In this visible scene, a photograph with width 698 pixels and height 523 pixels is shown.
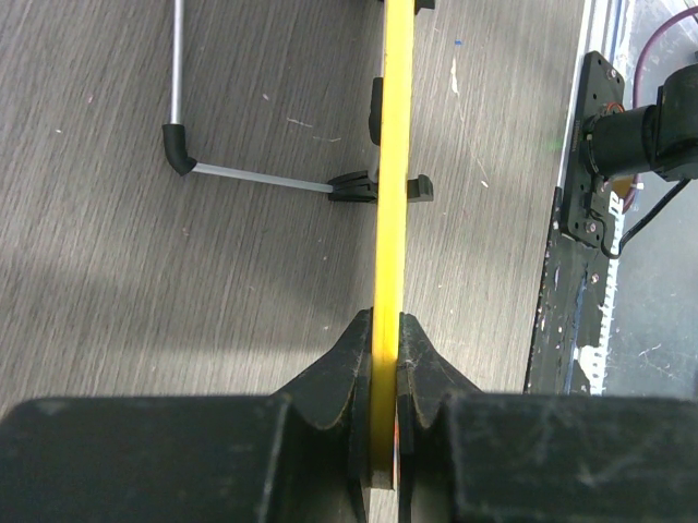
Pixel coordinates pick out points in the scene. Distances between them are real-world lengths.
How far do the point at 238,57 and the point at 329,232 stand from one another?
4.53 inches

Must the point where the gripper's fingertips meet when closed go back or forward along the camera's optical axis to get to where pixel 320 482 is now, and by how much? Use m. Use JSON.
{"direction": "back", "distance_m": 0.101}

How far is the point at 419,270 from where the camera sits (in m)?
0.346

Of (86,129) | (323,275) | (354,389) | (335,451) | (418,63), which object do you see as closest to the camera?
(335,451)

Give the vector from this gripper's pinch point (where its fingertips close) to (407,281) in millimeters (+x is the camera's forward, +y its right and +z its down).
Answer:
(191, 32, -4)

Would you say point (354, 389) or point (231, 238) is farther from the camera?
point (231, 238)

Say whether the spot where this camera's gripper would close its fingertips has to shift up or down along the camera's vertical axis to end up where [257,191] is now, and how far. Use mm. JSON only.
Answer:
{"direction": "up", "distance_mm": 60}

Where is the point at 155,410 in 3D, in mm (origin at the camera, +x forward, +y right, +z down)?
(35, -14, 11)

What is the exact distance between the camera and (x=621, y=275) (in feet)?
1.661

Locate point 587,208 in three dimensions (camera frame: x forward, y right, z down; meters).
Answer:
(0.454, 0.240, -0.053)

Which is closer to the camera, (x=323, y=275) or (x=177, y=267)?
(x=177, y=267)

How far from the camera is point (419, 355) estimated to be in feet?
0.336

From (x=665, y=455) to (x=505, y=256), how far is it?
1.277 feet

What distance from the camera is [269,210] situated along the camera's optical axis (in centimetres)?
28.5

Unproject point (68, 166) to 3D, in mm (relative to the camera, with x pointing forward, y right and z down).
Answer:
(231, -131, -45)

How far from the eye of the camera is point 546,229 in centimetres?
43.4

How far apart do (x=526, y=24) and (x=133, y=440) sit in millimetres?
486

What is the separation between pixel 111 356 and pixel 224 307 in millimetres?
59

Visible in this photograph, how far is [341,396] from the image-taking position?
81 mm

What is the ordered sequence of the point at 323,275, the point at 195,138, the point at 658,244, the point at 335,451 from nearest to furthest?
1. the point at 335,451
2. the point at 195,138
3. the point at 323,275
4. the point at 658,244

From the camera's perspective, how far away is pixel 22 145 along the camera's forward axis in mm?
222

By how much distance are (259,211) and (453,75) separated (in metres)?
0.200

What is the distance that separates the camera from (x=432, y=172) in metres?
0.355

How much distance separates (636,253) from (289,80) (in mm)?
453

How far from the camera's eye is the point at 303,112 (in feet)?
0.975

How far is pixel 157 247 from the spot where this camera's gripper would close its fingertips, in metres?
0.151
